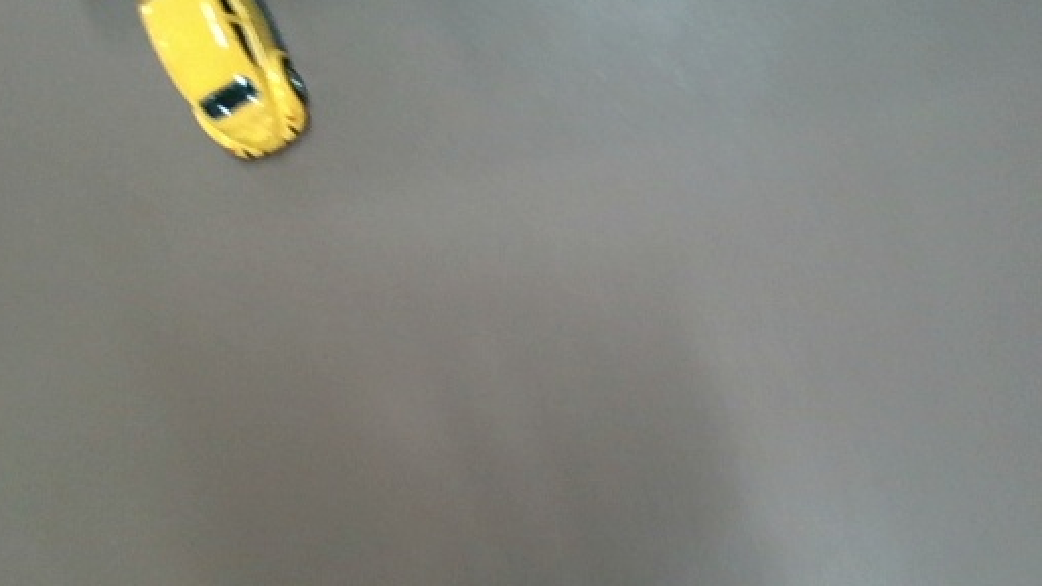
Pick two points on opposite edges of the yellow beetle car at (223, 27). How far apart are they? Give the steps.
Physical span ~ 4.9 cm
Endpoints: (160, 58), (263, 8)
Apparent span = sqrt((263 - 160)**2 + (58 - 8)**2) = 114 px
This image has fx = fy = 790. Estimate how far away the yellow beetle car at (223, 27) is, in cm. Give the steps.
Distance from the camera = focal length * physical span / apparent span = 790 * 4.9 / 114 = 34.0 cm
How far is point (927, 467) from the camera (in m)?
0.360
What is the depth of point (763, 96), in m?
0.332
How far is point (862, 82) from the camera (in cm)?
32.6
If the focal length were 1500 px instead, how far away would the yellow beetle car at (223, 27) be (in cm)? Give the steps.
Distance from the camera = focal length * physical span / apparent span = 1500 * 4.9 / 114 = 64.5 cm
